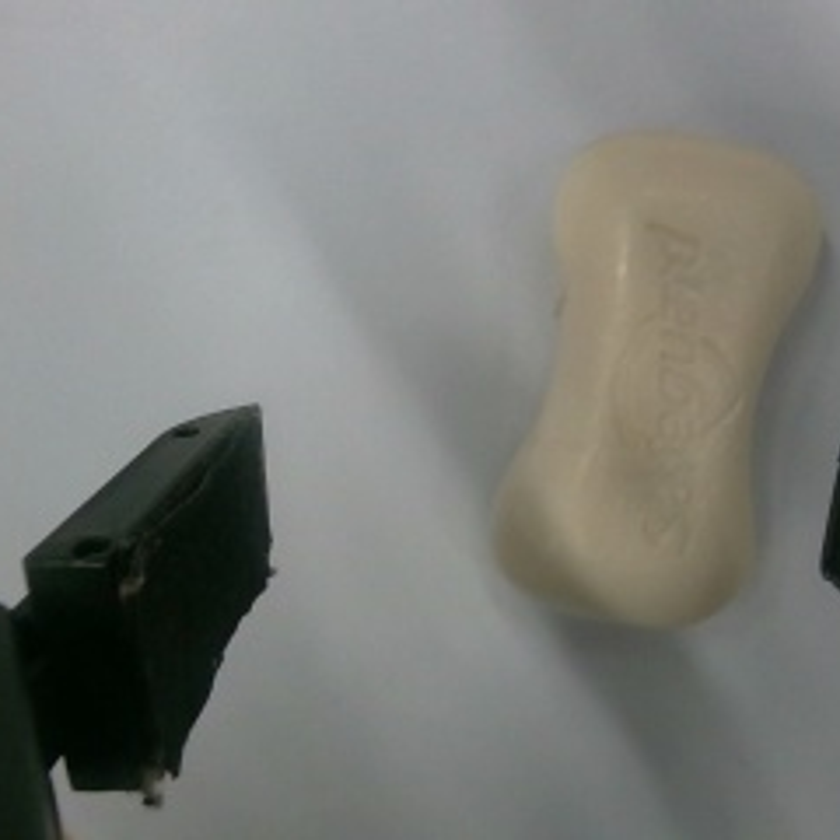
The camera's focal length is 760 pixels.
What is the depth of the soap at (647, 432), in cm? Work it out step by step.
True span ≈ 9.2 cm
Endpoints: (610, 621), (706, 137)
Span in the image = √((706 - 610)² + (621 - 137)²) = 493 px
Depth = focal length · true span / span in the image = 760 · 9.2 / 493 = 14.2 cm
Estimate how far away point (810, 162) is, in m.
0.16
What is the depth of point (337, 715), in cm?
17.7
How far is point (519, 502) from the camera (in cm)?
14.9
